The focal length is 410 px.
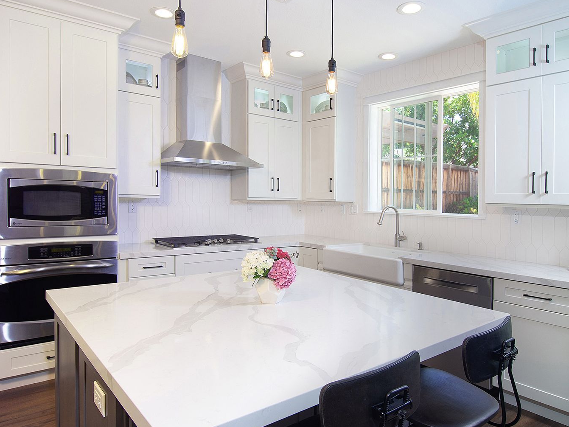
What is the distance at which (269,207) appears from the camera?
4.82m

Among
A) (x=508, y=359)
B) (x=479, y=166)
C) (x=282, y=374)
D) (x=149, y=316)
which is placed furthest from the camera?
(x=479, y=166)

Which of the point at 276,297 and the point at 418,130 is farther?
the point at 418,130

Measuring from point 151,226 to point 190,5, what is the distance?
6.47 ft

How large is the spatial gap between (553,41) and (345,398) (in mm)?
2870

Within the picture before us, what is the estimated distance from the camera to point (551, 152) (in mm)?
2708

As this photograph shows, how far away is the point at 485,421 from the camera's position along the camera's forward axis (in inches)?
50.1

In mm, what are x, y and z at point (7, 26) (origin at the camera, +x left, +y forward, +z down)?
(1816, 2724, -1220)

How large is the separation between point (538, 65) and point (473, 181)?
1059 millimetres

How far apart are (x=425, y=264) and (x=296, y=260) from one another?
1.53 metres

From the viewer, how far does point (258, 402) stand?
0.93 m

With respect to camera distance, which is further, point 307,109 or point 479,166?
point 307,109

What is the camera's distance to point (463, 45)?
3.47 meters

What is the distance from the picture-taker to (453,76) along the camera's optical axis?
3.56 metres

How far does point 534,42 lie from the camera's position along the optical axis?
2808mm

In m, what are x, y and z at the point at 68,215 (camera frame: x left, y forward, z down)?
(1.55, 2.93, 0.02)

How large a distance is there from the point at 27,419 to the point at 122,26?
277 centimetres

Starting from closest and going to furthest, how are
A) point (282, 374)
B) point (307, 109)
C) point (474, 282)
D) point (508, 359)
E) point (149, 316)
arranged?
point (282, 374) → point (508, 359) → point (149, 316) → point (474, 282) → point (307, 109)

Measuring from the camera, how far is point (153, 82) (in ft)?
12.0

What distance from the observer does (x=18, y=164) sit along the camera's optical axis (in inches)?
109

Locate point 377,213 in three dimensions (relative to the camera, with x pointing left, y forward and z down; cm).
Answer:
(-97, 426, 0)

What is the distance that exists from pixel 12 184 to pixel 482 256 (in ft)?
11.6

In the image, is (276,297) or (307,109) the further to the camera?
(307,109)
